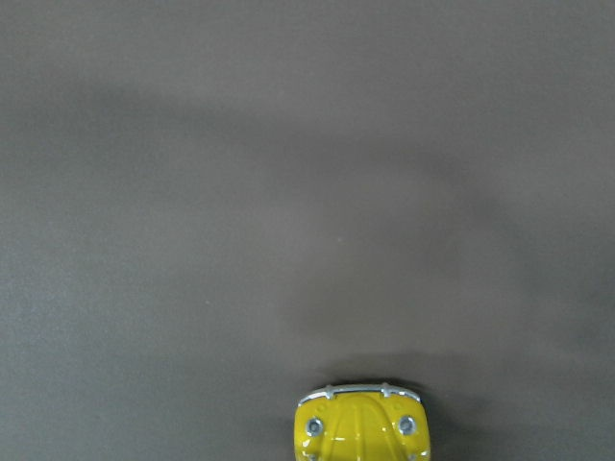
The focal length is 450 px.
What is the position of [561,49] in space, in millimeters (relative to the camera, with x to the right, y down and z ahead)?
(63, -45, 110)

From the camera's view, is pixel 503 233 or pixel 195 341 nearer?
pixel 503 233

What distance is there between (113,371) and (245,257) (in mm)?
75

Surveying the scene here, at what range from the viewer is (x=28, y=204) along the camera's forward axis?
137 millimetres

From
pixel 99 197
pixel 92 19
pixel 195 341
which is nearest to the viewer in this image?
pixel 92 19

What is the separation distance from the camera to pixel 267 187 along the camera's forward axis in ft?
0.43

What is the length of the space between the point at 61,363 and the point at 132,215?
0.07m

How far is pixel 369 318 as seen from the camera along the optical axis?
0.505 feet

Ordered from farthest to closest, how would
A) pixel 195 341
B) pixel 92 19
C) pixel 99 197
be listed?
pixel 195 341 → pixel 99 197 → pixel 92 19

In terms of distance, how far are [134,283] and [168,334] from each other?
2.4 cm

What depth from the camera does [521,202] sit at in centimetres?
13.1

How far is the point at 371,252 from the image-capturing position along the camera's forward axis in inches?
5.54

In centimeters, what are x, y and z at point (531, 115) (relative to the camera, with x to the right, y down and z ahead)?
(6.0, -3.1, 11.8)

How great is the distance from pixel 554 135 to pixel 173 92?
10.3cm

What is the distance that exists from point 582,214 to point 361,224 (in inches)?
2.57

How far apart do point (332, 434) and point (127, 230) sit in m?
0.09

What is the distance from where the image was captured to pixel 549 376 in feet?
0.54

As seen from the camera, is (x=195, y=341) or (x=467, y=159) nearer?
(x=467, y=159)

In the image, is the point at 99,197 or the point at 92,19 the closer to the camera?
the point at 92,19

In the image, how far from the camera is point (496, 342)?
0.16 metres

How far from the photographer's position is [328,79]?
0.380 feet

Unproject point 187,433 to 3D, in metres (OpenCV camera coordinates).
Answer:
(-0.050, 0.085, 0.187)

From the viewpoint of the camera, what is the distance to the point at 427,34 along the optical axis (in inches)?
4.32
